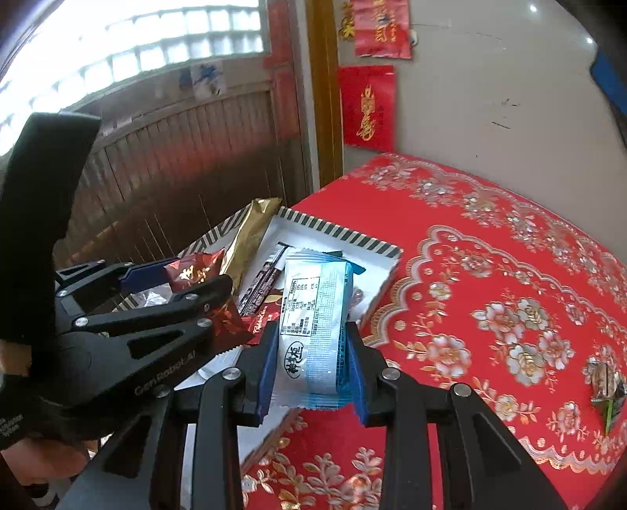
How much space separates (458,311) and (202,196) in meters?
0.509

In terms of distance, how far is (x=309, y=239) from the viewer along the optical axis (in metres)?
0.318

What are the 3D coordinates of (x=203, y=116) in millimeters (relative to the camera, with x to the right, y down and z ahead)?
(-216, -298, 384)

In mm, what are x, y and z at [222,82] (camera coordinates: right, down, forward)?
(-181, -374, 366)

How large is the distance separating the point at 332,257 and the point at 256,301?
5.37 inches

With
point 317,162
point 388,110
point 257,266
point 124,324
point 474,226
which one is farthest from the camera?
point 317,162

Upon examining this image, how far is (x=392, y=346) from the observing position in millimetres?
207

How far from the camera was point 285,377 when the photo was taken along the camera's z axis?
0.101 metres

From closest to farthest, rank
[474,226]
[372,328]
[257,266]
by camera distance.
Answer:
[372,328], [257,266], [474,226]

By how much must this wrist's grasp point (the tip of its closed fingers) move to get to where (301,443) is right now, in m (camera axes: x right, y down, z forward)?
(-0.009, 0.103, 0.022)

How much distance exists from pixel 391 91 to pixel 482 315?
57.4cm

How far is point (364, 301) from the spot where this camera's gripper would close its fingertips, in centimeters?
12.2

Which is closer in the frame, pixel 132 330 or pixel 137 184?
pixel 132 330

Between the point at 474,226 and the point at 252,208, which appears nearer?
the point at 252,208

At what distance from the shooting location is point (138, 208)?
36.3cm

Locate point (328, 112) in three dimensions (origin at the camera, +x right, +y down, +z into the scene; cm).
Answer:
(5.1, -43.9, 59.8)

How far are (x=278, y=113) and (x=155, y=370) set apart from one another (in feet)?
2.049

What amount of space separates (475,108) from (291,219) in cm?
52.7

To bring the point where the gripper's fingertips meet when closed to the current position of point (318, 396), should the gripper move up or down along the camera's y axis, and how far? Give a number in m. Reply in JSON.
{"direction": "down", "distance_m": 0.023}

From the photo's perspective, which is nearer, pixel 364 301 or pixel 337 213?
pixel 364 301

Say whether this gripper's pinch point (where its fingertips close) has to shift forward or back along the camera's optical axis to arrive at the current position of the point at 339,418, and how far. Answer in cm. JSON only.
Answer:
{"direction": "forward", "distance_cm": 3.5}

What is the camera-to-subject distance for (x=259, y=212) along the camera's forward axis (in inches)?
11.77

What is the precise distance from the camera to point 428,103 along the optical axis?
0.456m

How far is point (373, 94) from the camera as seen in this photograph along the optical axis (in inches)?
20.60

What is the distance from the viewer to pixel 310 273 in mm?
127

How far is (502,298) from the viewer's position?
22.6 cm

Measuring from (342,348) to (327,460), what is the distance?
11.9 centimetres
